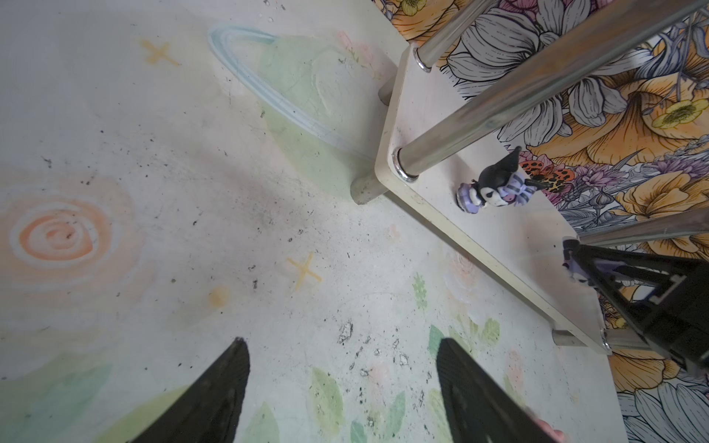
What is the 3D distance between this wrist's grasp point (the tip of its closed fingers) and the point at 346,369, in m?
0.12

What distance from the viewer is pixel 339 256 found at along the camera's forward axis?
0.22 m

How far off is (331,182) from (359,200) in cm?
3.3

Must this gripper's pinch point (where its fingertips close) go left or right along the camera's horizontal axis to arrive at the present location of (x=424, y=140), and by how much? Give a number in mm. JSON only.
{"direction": "right", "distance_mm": 59}

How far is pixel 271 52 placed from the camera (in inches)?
9.76

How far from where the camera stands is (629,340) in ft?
1.21

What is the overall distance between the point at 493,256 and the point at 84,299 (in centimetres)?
31.2

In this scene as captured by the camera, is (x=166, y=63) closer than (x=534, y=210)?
Yes

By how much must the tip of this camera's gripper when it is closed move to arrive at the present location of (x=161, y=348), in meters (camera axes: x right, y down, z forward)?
(-0.101, 0.019, 0.043)

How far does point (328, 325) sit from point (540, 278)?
28.0cm

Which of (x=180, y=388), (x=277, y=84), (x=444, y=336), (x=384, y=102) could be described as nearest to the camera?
(x=180, y=388)

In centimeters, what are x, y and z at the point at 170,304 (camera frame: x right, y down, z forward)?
(-10.2, 5.0, 14.5)

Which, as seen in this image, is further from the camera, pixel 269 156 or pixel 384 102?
pixel 384 102

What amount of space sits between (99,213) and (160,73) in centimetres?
10.4

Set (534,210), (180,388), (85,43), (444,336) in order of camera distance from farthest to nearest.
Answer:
(534,210) > (444,336) > (85,43) > (180,388)

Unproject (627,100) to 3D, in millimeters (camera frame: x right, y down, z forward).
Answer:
(530, -198, 467)

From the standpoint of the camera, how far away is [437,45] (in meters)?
0.27

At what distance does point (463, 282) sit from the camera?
0.33 metres

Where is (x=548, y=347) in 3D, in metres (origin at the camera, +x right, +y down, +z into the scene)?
(0.340, 0.210, 0.416)

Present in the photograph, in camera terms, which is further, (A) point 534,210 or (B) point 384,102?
(A) point 534,210

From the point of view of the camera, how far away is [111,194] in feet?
0.47

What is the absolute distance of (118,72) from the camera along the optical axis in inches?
6.46

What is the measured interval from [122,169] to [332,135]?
0.17 m

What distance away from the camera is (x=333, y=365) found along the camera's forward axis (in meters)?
0.19

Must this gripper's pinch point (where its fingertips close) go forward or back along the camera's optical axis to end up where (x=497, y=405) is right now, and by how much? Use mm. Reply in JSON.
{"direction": "back", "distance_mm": 31}

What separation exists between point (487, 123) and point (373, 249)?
14.2 centimetres

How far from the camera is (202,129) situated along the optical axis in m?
0.19
